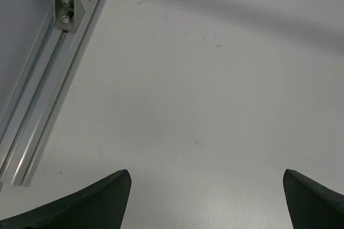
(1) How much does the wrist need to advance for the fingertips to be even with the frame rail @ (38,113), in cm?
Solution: 19.0 cm ahead.
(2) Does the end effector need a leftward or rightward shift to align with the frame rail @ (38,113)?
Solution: That's left.
